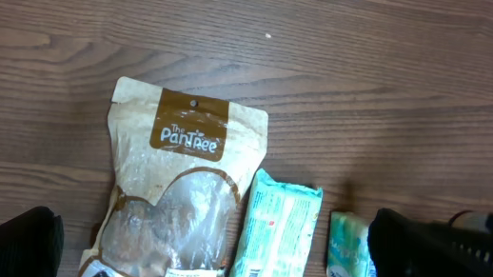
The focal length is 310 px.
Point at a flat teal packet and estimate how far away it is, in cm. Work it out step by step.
Pixel: (278, 225)
Edge pixels: (242, 227), (311, 245)
Size in pixels = sqrt((311 - 242)^2 + (245 - 227)^2) = 71 px
True size ≈ 7.4 cm
Depth = focal length * true size / size in pixels = 310 * 7.4 / 71 = 32.3 cm
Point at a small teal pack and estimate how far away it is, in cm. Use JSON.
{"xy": [347, 248], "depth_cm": 31.0}
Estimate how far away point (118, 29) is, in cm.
30.4
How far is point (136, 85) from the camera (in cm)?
30.4
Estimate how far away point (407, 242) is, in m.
0.07
